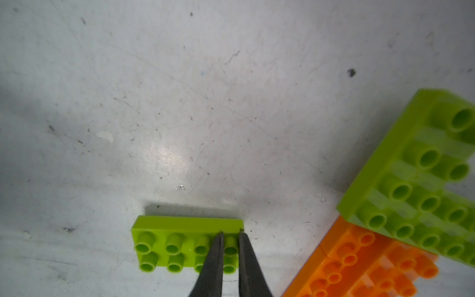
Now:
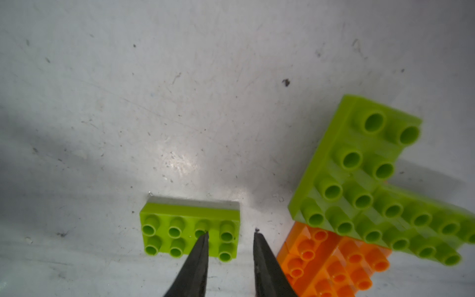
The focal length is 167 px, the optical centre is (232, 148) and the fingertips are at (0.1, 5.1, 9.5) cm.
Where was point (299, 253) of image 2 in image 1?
[339, 257]
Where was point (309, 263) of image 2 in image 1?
[347, 268]
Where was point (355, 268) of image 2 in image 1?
[397, 275]
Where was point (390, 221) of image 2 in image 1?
[441, 227]
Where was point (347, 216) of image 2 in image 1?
[404, 219]
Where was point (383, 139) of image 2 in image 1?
[458, 139]
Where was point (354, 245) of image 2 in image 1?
[402, 251]
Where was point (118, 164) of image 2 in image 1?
[150, 151]
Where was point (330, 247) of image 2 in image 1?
[376, 252]
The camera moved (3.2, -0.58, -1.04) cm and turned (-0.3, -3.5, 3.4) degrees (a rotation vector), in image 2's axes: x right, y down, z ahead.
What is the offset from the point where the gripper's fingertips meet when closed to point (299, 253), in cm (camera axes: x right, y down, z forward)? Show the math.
Match in image 1: (339, 257)
Lens distortion: small
With the camera's turn undone = (339, 257) rotated by (0.3, 3.5, -3.4) degrees = (360, 253)
Shift in x = 360 - 299 = 61 px
Pixels from centre = 360 - 232 = 128 px
Depth = (focal length * move right - pixels from centre * move ahead) / shift = (167 * 3.2 - 128 * (-1.04)) / 61 = (534.4 - (-133.12)) / 61 = 667.52 / 61 = 10.9 cm
Right of the camera ~ 4.4 cm
Down from the camera ~ 6.4 cm
From the fingertips = (right, down, depth) - fingertips = (4.4, 6.4, 10.9) - (0.1, 5.1, 9.5) = (4.3, 1.3, 1.4) cm
If I closed now, would that point be between the fingertips? maybe
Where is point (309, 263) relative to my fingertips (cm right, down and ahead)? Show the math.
Match in image 1: (347, 268)
Lens distortion: small
With the camera's turn undone = (347, 268) rotated by (0.3, 3.5, -3.4) degrees = (370, 265)
Shift in x = 370 - 309 = 61 px
Pixels from centre = 370 - 232 = 138 px
Depth = (focal length * move right - pixels from centre * move ahead) / shift = (167 * 3.2 - 138 * (-1.04)) / 61 = (534.4 - (-143.52)) / 61 = 677.92 / 61 = 11.1 cm
Right of the camera ~ 5.2 cm
Down from the camera ~ 7.2 cm
From the fingertips = (right, down, depth) - fingertips = (5.2, 7.2, 11.1) - (0.1, 5.1, 9.5) = (5.1, 2.1, 1.6) cm
If I closed now, would that point be between the fingertips? no
